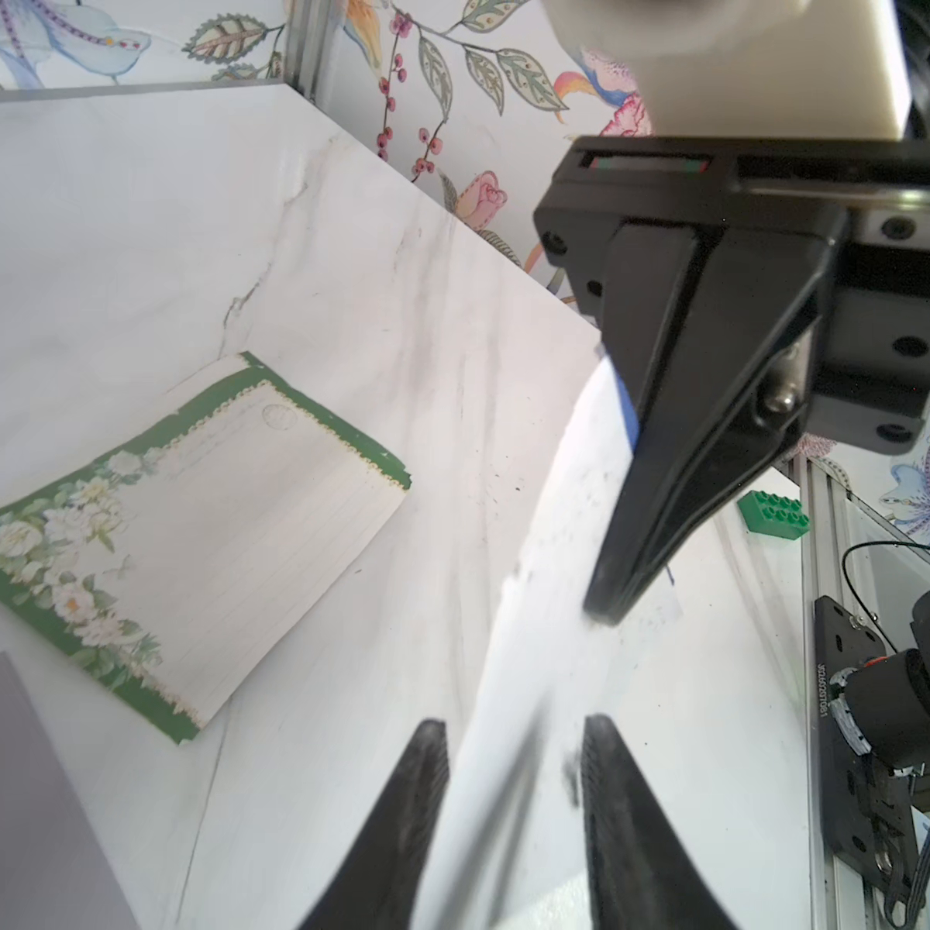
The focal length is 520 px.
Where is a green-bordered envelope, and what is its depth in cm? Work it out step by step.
Pixel: (172, 553)
Opposite edges: (51, 642), (285, 382)
Span in pixels = √((285 - 51)² + (642 - 382)²) = 350 px
Physical span ≈ 16.9 cm
Depth = focal length × physical span / span in pixels = 520 × 16.9 / 350 = 25.1 cm
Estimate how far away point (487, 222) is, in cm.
64.2
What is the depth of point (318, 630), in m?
0.26
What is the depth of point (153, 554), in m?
0.24
